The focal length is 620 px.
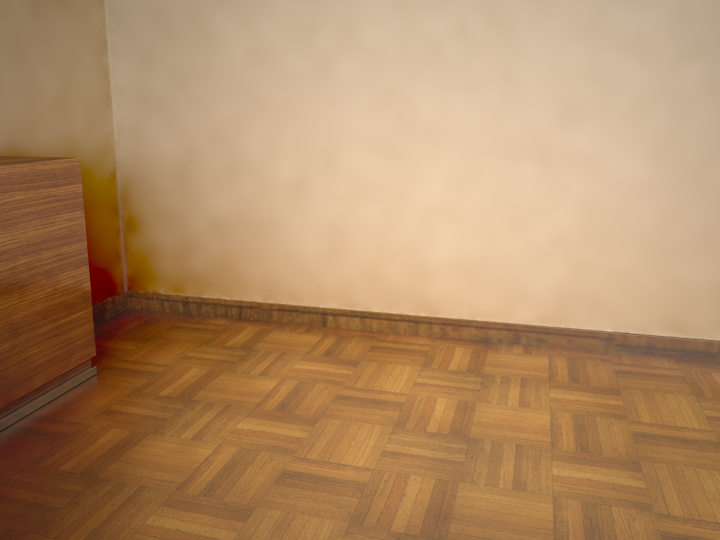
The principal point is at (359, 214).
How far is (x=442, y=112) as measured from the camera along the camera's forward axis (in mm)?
2791

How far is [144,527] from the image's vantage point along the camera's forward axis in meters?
1.62

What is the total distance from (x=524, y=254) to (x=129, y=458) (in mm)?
1786

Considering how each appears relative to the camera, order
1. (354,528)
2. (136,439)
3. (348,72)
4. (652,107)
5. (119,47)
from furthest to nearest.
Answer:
(119,47) > (348,72) > (652,107) > (136,439) > (354,528)

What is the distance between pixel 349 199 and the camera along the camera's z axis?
9.77ft

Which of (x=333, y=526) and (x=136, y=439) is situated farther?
(x=136, y=439)

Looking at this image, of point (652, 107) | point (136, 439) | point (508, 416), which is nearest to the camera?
point (136, 439)

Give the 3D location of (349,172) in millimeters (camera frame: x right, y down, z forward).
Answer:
(-49, -197, 2956)

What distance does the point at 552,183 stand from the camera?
8.89 feet

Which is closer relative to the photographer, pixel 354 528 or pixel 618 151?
pixel 354 528

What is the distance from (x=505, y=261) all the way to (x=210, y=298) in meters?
1.54

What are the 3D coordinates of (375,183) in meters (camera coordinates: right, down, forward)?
(0.07, -0.14, 2.93)

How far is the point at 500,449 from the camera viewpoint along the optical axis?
1.98 m

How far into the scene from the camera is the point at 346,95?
290cm

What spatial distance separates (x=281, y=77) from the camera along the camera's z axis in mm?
2972

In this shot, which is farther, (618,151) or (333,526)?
(618,151)

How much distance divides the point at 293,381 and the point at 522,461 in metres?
0.96

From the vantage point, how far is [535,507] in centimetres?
169

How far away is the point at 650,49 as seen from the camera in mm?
2521

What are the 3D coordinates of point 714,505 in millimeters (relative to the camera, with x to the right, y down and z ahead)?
(969, 795, 1696)

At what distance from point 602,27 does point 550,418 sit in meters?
1.57

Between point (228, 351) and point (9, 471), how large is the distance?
1.05 m

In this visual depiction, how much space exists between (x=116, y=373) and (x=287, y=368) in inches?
28.0
